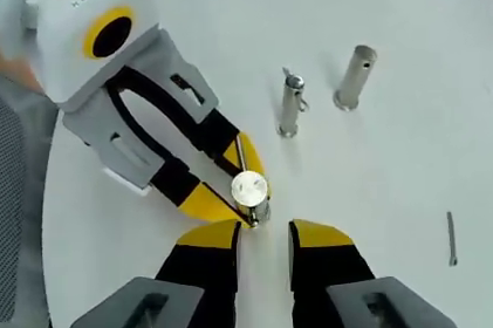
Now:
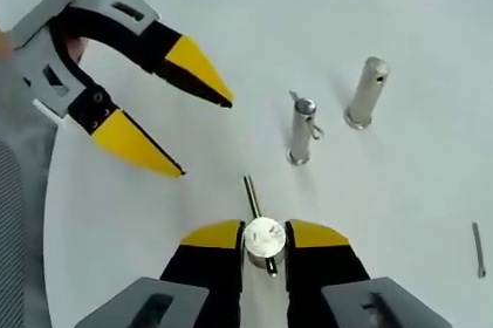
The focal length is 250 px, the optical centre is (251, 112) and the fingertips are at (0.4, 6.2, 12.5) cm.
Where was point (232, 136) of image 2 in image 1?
[225, 105]
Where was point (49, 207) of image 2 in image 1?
[50, 175]
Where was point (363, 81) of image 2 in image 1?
[352, 66]
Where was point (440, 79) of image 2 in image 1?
[430, 74]
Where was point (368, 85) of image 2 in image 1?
[356, 70]
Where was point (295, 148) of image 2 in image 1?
[285, 122]
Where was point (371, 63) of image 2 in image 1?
[361, 51]
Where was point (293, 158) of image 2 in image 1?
[282, 131]
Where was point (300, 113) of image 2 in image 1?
[290, 87]
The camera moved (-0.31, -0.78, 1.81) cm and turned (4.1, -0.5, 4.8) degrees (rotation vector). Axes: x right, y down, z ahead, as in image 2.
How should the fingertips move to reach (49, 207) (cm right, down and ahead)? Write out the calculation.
Same point in image 1: (50, 175)
Lens distortion: too large to triangulate
Estimated depth ≈ 17.3 cm
Right of the camera ≈ -20.1 cm
Down from the camera ≈ 9.5 cm
From the fingertips = (right, down, depth) - fingertips = (-20.1, 9.5, 17.3) - (0.4, 6.2, 12.5) = (-20.5, 3.3, 4.8) cm
Between the fingers? no
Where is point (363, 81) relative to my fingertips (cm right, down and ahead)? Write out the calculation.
Same point in image 1: (352, 66)
Lens distortion: too large to triangulate
Estimated depth ≈ 17.3 cm
Right of the camera ≈ 8.4 cm
Down from the camera ≈ -2.3 cm
From the fingertips = (right, down, depth) - fingertips = (8.4, -2.3, 17.3) - (0.4, 6.2, 12.5) = (8.0, -8.5, 4.8) cm
Between the fingers? no
